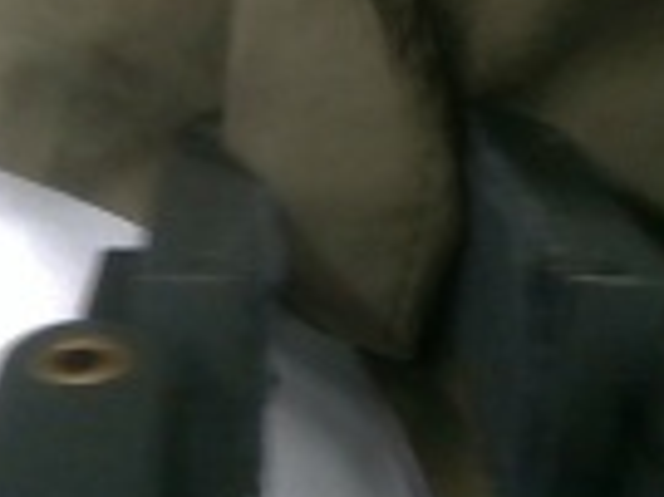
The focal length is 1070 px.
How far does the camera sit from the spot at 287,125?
8.3 centimetres
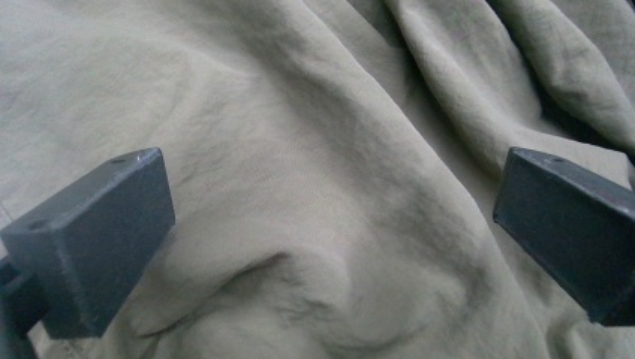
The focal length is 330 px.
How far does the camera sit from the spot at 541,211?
7.5 centimetres
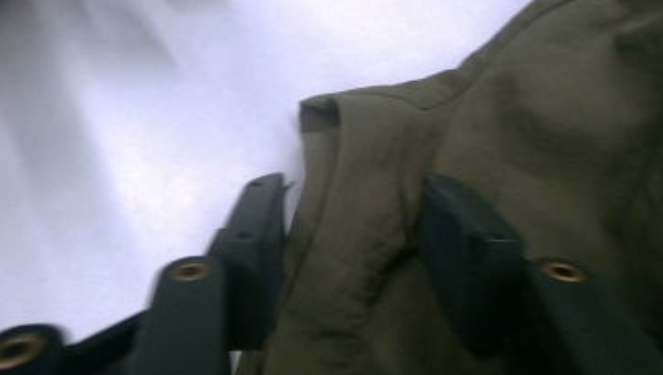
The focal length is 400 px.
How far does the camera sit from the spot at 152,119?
13.4 centimetres
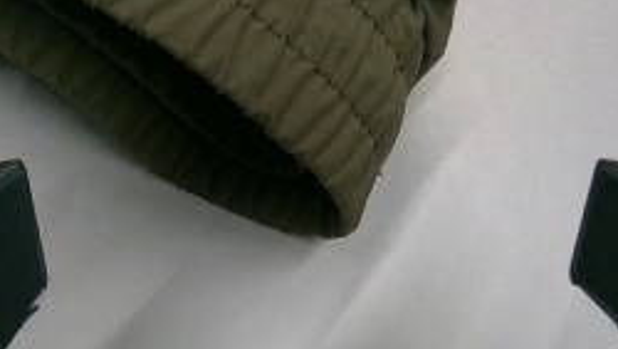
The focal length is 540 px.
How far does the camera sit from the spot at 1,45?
11.7 centimetres
